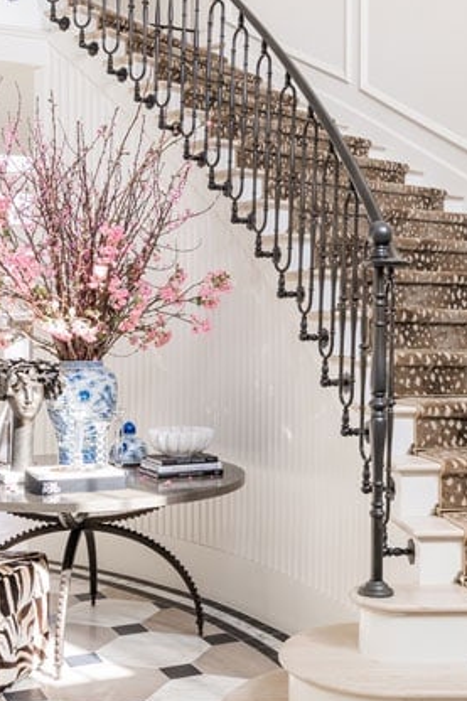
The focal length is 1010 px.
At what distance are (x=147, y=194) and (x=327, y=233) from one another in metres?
1.11

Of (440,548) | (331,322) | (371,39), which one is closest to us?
(440,548)

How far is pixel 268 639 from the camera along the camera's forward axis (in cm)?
398

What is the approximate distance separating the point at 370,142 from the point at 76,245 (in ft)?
7.57

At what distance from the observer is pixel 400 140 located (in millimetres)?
5618

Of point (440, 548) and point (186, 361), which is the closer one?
point (440, 548)

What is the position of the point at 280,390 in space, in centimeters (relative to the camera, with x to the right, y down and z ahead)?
(19, 16, 412)

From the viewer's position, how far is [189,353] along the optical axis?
4786 millimetres

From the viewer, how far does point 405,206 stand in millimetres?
5019

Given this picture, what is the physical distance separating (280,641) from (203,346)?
140 centimetres

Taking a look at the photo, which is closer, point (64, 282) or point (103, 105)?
point (64, 282)

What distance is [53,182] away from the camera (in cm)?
401

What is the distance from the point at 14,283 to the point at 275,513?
4.58 ft

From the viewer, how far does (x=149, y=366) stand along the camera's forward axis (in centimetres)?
507

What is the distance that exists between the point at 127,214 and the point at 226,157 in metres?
0.70

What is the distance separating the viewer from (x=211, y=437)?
426cm

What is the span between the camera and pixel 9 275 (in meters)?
3.92

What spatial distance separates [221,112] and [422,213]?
111cm

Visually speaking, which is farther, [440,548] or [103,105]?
[103,105]

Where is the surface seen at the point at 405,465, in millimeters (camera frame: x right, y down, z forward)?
(547, 366, 3181)

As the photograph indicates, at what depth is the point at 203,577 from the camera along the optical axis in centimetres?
462

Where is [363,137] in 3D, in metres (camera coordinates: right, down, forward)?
(0.74, -1.22, 5.70)

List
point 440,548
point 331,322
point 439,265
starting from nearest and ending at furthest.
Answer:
point 440,548 → point 331,322 → point 439,265
